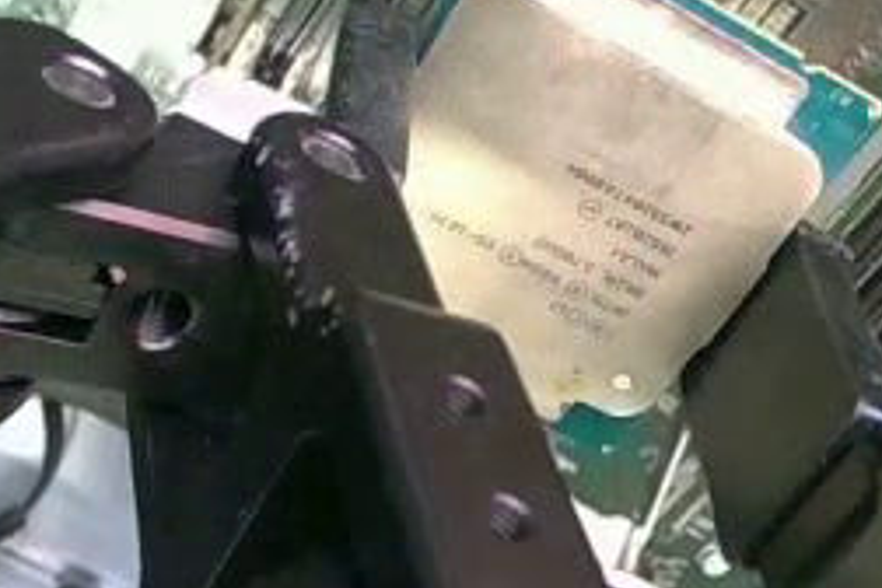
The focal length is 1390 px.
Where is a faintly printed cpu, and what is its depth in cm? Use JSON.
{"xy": [649, 162], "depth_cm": 14.3}
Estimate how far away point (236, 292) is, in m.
0.105
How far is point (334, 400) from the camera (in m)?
0.086
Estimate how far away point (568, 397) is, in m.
0.154
